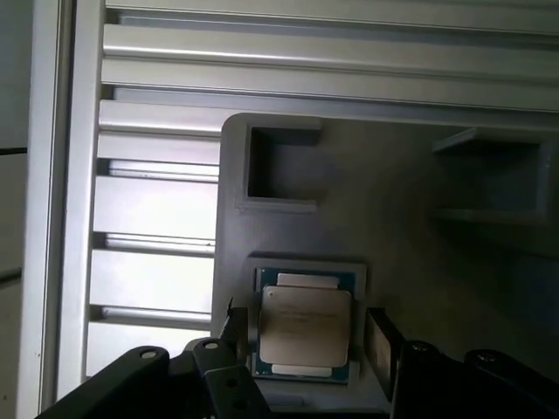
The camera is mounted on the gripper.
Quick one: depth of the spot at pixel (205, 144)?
7.1 inches

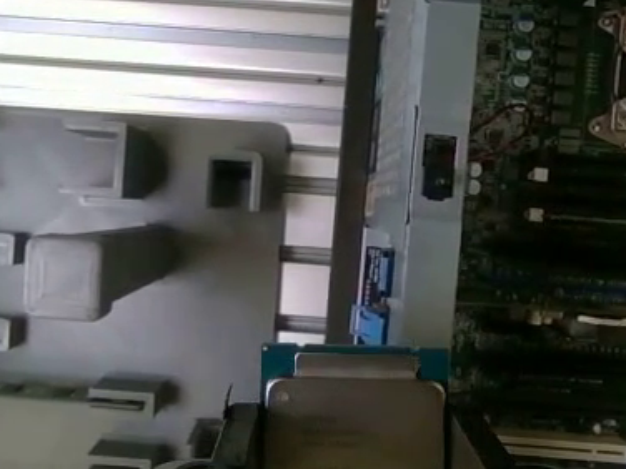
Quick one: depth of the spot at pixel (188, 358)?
14.6 inches

